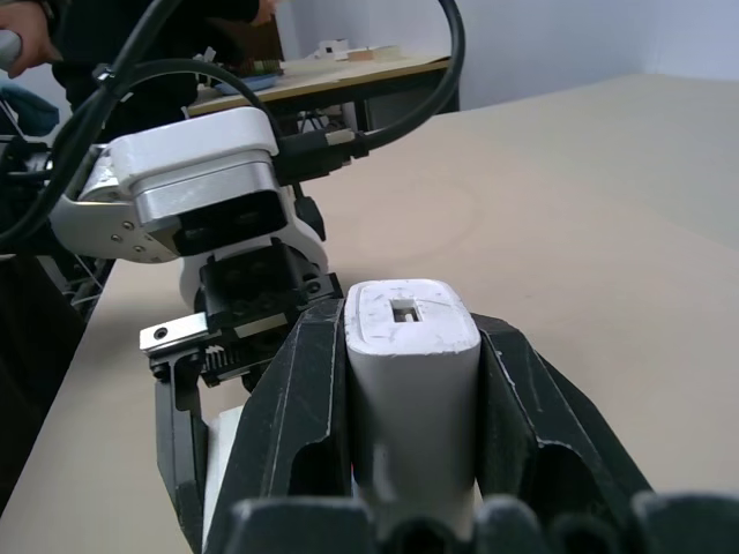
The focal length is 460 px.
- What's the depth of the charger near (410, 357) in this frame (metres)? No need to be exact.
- It's about 0.07m away.
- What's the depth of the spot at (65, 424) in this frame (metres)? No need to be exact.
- It's about 0.22m away.
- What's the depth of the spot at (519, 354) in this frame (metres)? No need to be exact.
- It's about 0.07m away.
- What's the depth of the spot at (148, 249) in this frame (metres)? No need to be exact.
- It's about 0.22m away.
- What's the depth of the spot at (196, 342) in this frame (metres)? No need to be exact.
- It's about 0.16m away.
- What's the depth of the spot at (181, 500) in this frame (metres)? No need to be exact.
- It's about 0.12m away.
